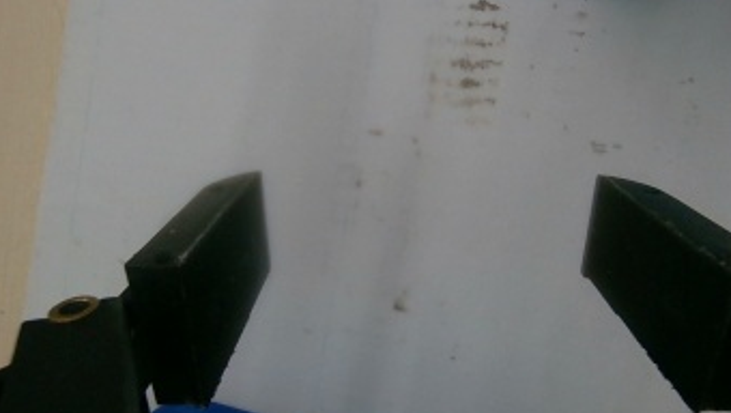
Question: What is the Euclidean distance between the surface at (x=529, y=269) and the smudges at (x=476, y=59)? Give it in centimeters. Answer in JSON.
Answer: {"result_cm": 12.4}

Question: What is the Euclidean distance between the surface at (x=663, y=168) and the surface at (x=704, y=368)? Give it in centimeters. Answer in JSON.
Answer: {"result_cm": 21.6}

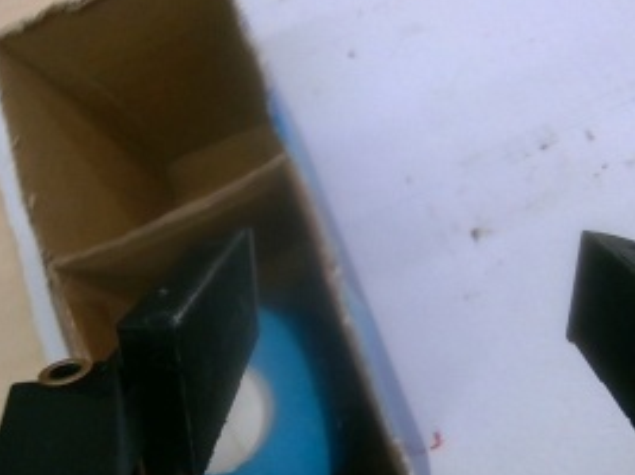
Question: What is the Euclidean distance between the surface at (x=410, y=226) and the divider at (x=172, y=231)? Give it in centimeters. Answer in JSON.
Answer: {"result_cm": 18.6}

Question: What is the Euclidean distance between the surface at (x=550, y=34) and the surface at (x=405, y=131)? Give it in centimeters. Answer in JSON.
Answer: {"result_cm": 12.4}

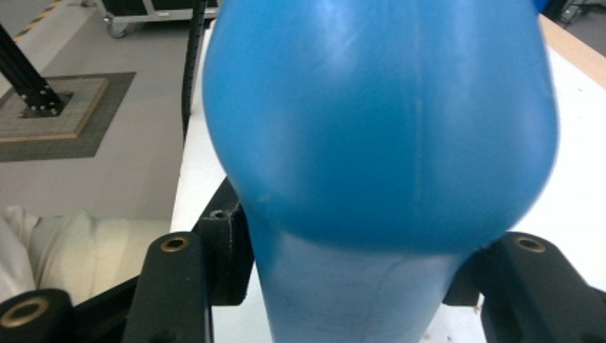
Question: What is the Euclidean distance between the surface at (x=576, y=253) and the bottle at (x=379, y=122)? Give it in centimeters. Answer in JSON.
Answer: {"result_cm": 28.7}

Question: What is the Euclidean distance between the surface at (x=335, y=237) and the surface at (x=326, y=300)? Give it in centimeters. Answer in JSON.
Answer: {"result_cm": 2.2}

